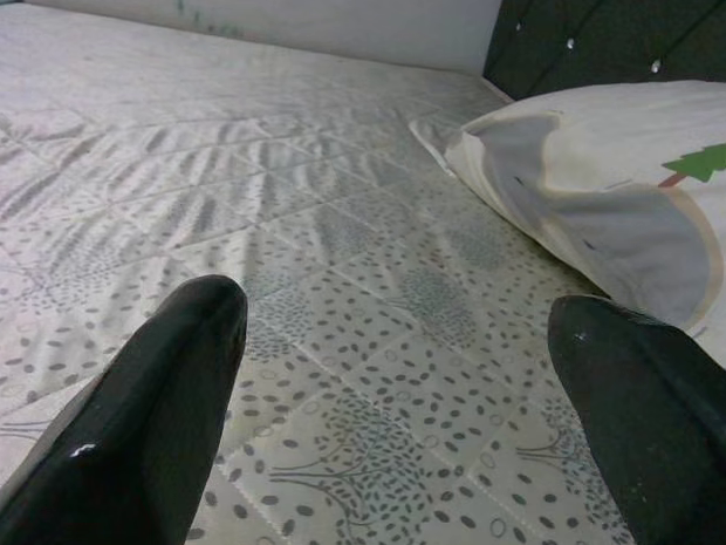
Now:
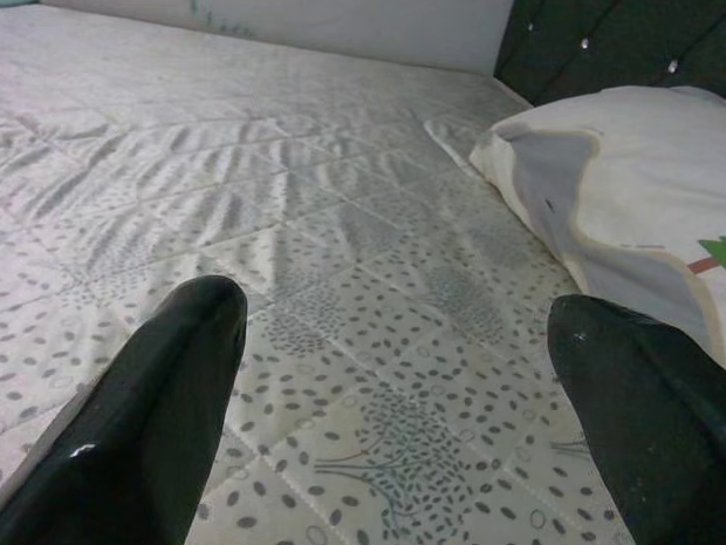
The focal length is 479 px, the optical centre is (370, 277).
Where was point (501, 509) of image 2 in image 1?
[461, 517]
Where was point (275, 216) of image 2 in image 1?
[249, 218]
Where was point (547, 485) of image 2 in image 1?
[510, 493]
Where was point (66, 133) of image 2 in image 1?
[39, 133]
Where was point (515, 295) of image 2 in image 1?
[490, 298]
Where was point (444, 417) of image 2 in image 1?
[408, 423]
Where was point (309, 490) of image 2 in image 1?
[263, 500]
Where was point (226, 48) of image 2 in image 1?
[212, 48]
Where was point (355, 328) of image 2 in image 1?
[323, 332]
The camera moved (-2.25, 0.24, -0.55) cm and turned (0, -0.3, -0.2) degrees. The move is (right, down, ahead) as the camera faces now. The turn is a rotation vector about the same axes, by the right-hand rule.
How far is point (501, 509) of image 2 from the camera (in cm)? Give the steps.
Same point in image 1: (461, 517)
Lens distortion: small
With the camera's turn undone = (461, 517) rotated by (0, 0.3, 0.2) degrees = (463, 518)
Disparity in x = 463 - 501 = -38 px
Pixels from centre = 463 - 370 = 93 px
Depth = (focal length · move right - pixels from centre · move ahead) / disparity = (479 · (-2.25) - 93 · (-0.55)) / (-38) = (-1077.75 - (-51.15)) / (-38) = -1026.6 / (-38) = 27.0 cm
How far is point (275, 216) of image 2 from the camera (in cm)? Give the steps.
Same point in image 1: (249, 218)
Lens distortion: small
With the camera's turn undone = (249, 218) rotated by (0, 0.3, 0.2) degrees = (252, 218)
Disparity in x = 252 - 275 = -23 px
Pixels from centre = 252 - 370 = -118 px
Depth = (focal length · move right - pixels from centre · move ahead) / disparity = (479 · (-2.25) - (-118) · (-0.55)) / (-23) = (-1077.75 - 64.9) / (-23) = -1142.65 / (-23) = 49.7 cm
